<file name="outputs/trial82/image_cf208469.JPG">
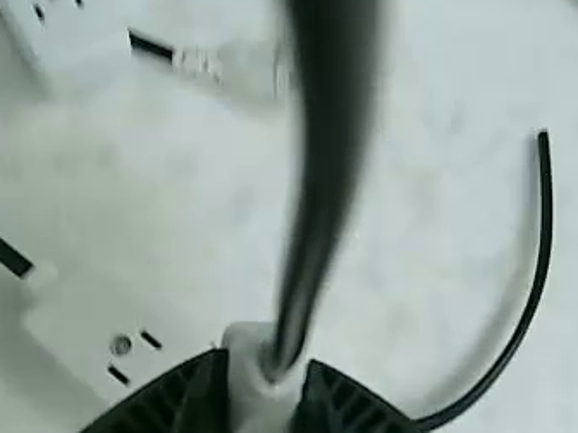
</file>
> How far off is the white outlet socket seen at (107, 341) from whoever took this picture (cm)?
21.5
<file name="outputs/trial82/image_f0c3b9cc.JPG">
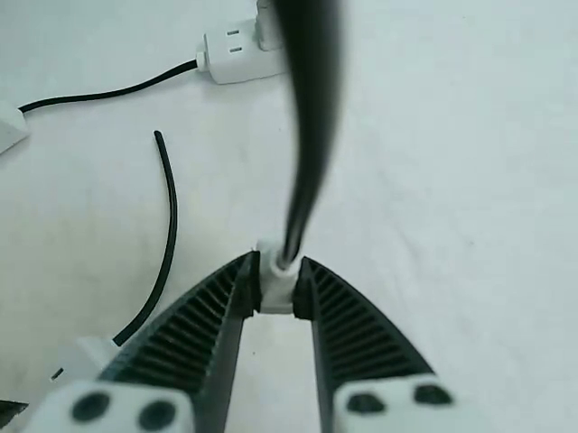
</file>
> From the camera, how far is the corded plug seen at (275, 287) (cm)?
12.6
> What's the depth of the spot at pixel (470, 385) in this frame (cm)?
19.3
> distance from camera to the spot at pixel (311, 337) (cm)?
20.6
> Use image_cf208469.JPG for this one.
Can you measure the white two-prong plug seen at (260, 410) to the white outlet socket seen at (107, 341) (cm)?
10.3
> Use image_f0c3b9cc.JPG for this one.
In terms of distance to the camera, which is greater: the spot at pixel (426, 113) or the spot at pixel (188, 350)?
spot at pixel (426, 113)
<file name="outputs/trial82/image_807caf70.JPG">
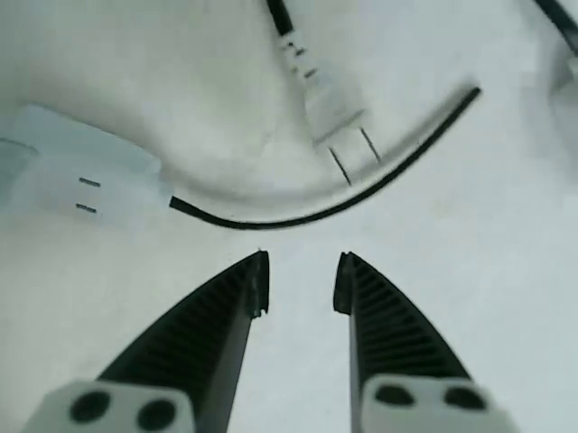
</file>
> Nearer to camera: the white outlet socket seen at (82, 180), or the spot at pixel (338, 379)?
white outlet socket seen at (82, 180)
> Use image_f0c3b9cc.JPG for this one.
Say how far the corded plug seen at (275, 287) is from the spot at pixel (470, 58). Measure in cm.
19.0
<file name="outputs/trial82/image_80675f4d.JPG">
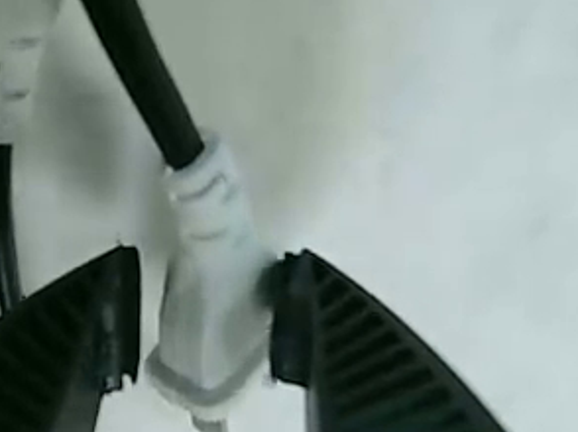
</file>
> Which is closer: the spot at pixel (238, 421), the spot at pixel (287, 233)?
spot at pixel (287, 233)
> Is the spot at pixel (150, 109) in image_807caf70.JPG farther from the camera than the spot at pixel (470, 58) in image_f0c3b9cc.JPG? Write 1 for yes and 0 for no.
0
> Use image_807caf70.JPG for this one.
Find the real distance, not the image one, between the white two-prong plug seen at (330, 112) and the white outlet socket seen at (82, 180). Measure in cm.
9.9
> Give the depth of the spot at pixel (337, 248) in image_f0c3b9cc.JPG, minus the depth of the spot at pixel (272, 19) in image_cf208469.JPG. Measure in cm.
-5.8
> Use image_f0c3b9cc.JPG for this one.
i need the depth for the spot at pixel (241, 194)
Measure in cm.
23.1
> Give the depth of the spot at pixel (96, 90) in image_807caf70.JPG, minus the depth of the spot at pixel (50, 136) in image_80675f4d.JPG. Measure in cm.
2.1
